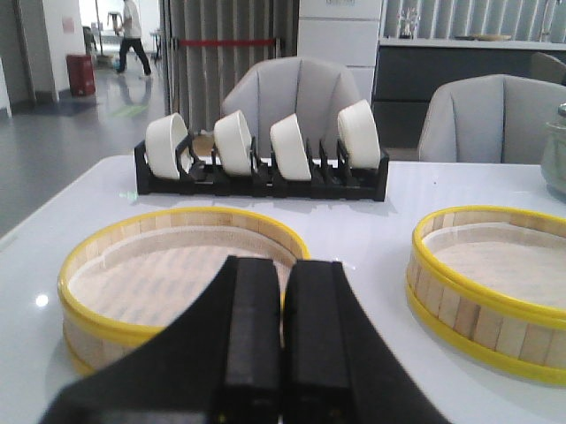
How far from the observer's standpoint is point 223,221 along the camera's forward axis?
501mm

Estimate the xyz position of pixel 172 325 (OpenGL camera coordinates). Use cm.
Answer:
(-2.1, -2.5, -8.1)

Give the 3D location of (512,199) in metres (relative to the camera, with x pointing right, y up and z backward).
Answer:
(0.386, -0.012, -0.738)

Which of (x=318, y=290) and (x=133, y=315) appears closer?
(x=318, y=290)

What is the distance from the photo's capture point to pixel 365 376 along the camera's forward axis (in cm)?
7.3

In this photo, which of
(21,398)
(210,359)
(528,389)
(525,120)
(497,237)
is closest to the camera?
(210,359)

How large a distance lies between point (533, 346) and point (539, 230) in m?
0.209

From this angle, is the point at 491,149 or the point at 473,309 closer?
the point at 473,309

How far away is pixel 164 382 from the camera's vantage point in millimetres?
66

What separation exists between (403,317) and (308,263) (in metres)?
0.348

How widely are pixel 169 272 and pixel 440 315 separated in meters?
0.266

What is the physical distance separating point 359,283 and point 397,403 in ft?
1.385

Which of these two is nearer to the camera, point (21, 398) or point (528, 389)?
point (21, 398)

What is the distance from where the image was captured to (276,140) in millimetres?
684

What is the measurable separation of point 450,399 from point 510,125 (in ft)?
2.849

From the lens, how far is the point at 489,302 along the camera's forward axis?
13.88 inches

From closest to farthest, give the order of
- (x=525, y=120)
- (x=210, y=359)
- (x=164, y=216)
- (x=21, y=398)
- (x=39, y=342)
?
(x=210, y=359)
(x=21, y=398)
(x=39, y=342)
(x=164, y=216)
(x=525, y=120)

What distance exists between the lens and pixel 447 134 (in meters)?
0.999

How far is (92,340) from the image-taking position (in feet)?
1.060

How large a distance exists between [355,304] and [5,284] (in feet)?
1.572

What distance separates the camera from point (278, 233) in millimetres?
465

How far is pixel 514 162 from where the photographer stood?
103.4cm

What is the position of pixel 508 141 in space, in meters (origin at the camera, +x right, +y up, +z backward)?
(0.535, 0.120, -1.038)
